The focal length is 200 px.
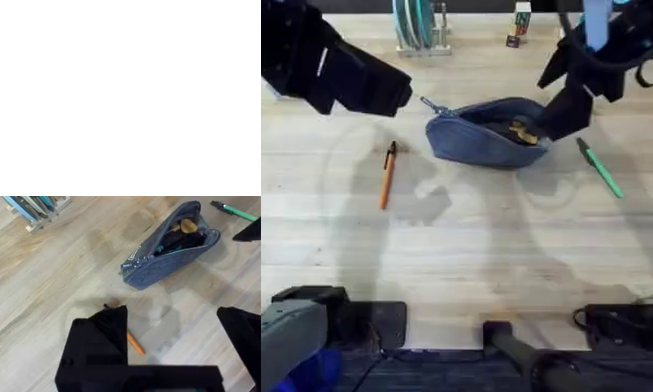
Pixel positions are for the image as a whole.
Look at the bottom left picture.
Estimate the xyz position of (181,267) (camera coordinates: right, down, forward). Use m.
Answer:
(0.125, -0.065, 0.490)

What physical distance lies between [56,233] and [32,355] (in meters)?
0.287

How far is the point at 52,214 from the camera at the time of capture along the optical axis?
46.9 centimetres

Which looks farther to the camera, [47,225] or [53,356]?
[47,225]

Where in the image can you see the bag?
(170, 247)

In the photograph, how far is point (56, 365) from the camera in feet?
1.434

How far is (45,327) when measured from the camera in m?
0.445

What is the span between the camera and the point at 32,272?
457 mm

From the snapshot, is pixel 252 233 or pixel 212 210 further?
pixel 212 210

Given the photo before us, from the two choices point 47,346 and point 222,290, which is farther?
point 222,290

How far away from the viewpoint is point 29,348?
1.432 feet

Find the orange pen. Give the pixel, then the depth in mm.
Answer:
(135, 344), 449 mm

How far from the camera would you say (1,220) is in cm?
46.5

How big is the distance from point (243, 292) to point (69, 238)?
44.7 cm

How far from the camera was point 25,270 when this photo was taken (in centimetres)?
45.6

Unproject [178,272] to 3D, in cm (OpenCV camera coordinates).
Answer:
(11.8, -5.3, 48.8)

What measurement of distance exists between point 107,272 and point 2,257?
0.244 meters

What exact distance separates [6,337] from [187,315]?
0.416 meters

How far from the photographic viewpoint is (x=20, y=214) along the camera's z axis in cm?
47.0
